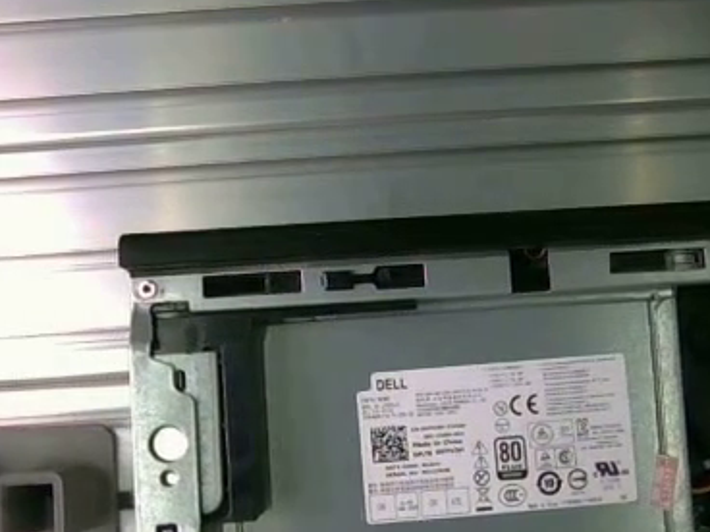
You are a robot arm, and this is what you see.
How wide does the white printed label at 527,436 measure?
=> 41 millimetres
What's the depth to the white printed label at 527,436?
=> 216 millimetres
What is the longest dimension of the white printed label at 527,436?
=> 77 millimetres
